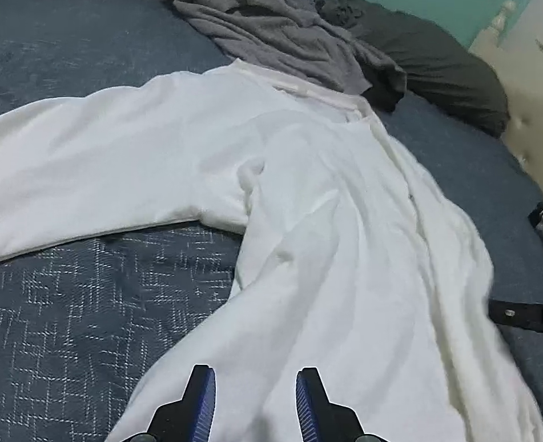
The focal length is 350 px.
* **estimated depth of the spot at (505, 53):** 1039 millimeters
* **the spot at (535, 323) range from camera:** 222 millimeters
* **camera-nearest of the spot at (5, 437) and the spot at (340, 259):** the spot at (5, 437)
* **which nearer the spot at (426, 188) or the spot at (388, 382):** the spot at (388, 382)
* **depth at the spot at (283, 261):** 194 millimeters
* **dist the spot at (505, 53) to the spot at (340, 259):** 1375 millimeters
